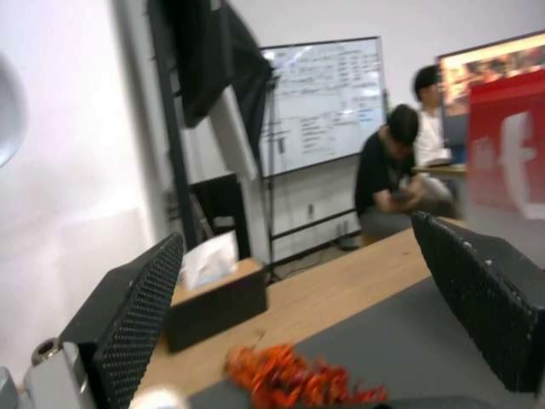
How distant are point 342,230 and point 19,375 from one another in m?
3.013

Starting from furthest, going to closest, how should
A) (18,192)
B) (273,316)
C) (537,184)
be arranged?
1. (273,316)
2. (18,192)
3. (537,184)

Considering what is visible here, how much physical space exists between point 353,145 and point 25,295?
3.133 meters

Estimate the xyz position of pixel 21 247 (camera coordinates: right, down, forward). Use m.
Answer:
(-0.427, 0.053, 0.466)

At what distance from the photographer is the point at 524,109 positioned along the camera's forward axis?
27.4 centimetres

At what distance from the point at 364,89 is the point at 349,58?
1.053ft

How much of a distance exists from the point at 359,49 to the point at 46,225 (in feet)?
11.063

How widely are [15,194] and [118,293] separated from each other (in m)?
0.559

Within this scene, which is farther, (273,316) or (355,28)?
(355,28)

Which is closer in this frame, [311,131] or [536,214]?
[536,214]

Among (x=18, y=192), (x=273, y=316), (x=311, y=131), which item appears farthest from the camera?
(x=311, y=131)

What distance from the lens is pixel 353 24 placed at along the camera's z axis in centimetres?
318.3

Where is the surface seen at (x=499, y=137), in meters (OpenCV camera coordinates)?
(0.249, -0.057, 0.299)

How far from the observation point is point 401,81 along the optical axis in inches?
137.32

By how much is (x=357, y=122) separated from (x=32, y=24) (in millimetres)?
3083

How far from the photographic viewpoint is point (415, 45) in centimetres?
361.2

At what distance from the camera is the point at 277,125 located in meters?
2.793

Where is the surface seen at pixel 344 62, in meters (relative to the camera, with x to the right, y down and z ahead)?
(0.821, -1.227, 3.123)

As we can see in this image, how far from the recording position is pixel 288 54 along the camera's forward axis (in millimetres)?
2792

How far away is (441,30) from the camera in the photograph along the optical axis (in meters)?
3.594

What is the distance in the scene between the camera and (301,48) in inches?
112.44

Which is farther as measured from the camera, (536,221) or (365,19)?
(365,19)

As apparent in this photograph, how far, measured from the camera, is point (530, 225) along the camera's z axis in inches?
11.31
